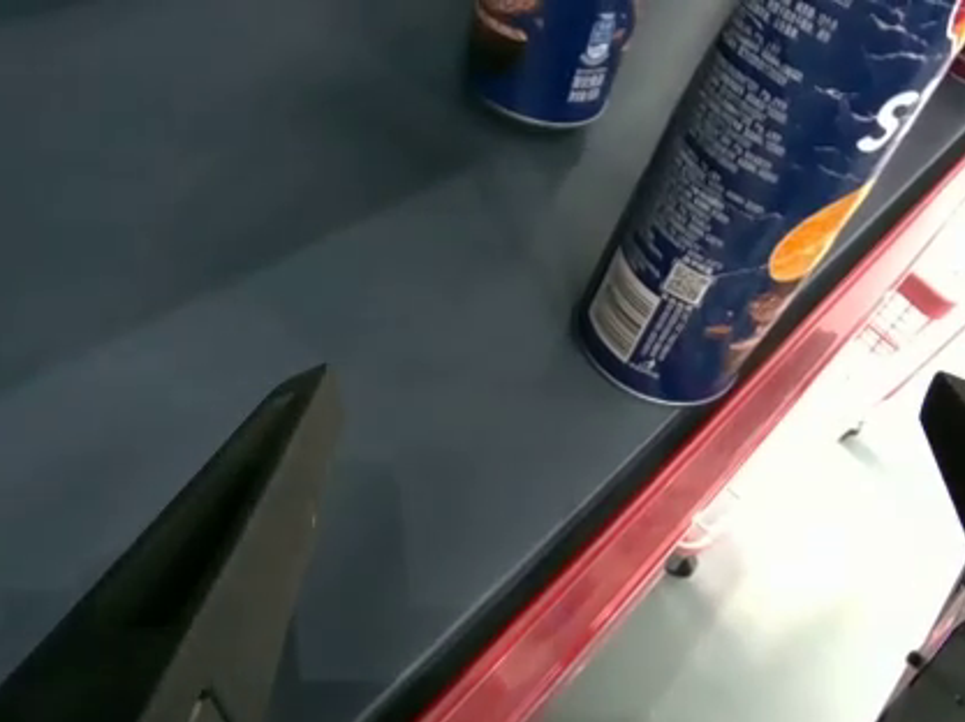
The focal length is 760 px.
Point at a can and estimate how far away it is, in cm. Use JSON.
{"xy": [820, 77], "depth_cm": 18.2}
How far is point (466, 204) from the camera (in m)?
0.291
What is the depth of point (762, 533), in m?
1.409
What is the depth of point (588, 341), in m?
0.267
